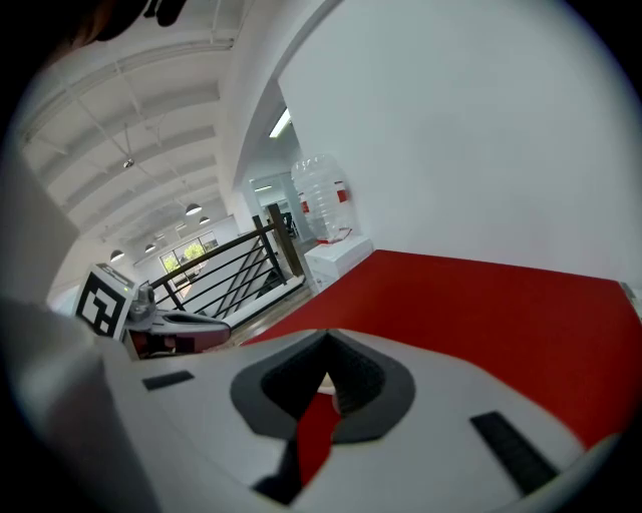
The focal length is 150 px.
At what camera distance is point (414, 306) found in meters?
0.403

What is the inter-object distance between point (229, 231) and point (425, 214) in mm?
6321

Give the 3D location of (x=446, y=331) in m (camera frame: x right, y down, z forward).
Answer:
(0.304, 0.189, 0.288)

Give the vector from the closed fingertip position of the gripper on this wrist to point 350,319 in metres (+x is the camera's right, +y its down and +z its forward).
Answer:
(0.093, 0.150, 0.343)

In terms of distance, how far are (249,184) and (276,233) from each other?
279.0 centimetres

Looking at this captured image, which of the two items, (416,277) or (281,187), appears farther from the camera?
(281,187)

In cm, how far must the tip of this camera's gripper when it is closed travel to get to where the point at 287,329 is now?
45.7

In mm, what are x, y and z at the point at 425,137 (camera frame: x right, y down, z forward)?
(360, -411, 393)

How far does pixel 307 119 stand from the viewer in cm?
73.9

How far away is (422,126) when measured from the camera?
378mm

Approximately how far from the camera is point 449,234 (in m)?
0.495

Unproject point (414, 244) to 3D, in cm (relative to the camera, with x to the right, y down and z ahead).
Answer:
(42.4, -4.4, 64.1)

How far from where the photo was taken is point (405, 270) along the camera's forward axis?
0.577 m

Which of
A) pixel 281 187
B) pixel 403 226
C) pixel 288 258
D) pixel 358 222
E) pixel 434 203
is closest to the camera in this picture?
pixel 434 203

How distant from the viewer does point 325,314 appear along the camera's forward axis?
20.09 inches

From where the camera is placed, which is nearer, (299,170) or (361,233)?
(299,170)

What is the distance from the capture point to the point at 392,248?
2.460ft

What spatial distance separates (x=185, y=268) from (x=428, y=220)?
7.983 feet

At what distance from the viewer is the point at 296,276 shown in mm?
2428

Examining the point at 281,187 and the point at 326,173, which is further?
the point at 281,187

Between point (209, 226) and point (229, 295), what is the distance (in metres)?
3.778

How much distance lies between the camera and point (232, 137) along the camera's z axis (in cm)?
179.2

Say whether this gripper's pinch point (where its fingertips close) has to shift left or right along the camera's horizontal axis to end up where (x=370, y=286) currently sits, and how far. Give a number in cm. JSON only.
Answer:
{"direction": "right", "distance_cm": 19.1}

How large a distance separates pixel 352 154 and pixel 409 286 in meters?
0.646

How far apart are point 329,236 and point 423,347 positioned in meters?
0.637

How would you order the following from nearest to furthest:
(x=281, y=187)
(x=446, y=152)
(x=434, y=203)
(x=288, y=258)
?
(x=446, y=152)
(x=434, y=203)
(x=288, y=258)
(x=281, y=187)

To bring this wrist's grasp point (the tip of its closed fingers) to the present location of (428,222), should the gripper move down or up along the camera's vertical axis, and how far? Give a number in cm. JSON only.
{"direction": "up", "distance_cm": 18.3}
